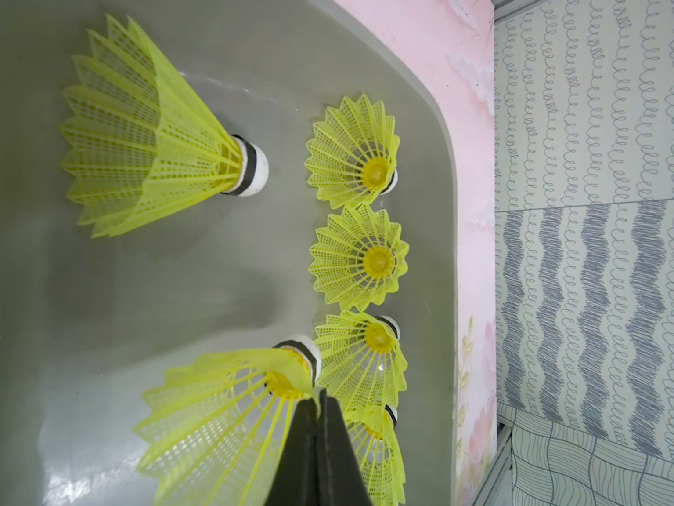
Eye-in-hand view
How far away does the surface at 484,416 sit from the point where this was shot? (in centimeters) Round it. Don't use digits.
forty-nine centimetres
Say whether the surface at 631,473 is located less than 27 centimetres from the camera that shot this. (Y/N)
N
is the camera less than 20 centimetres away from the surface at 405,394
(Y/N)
N
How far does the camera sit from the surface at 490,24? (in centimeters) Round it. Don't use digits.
forty-eight centimetres
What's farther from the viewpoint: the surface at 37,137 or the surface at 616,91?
the surface at 616,91
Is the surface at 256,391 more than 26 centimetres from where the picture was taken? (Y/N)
N
